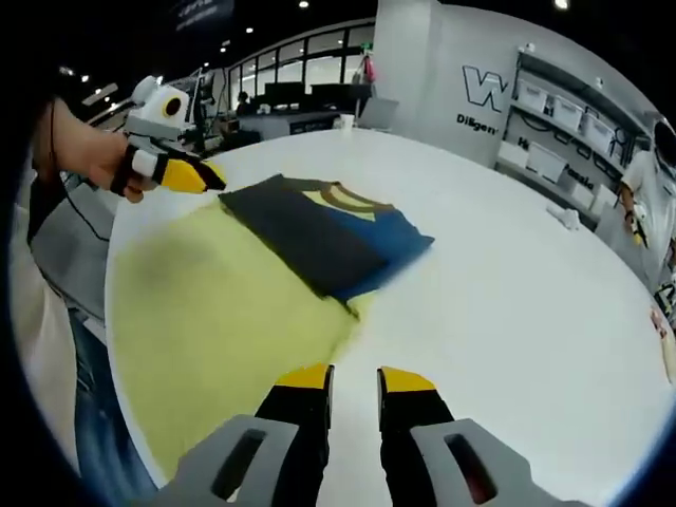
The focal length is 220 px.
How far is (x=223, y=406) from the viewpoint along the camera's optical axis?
12.6cm

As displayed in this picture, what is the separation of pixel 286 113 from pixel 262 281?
2.445 m

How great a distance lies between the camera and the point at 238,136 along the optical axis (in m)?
2.276

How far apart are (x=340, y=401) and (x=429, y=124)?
2.794m

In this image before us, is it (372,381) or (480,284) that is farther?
(480,284)

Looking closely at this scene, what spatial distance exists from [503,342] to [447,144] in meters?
2.638

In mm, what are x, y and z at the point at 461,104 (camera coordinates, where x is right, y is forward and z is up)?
(1217, 1780, 1769)

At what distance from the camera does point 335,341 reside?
18.0 centimetres

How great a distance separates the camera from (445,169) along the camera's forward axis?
1.980ft

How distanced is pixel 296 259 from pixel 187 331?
0.145 meters

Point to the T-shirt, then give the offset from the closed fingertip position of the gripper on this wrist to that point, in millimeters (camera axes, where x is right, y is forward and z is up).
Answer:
(317, 238), offset (-53, 152, 88)

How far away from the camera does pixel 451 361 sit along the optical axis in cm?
17.1

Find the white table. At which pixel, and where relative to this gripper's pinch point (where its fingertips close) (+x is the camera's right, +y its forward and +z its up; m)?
(507,306), offset (0.178, 0.092, 0.004)

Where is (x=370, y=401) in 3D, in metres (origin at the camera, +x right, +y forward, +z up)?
(0.015, 0.145, -0.103)

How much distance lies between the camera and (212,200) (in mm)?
363

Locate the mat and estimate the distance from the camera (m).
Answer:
[211,317], 0.184 m

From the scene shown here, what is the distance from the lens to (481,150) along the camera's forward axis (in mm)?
1939

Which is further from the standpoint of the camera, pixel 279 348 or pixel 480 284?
pixel 480 284

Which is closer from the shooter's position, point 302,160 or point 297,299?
point 297,299

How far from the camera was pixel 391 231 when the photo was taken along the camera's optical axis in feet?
0.991
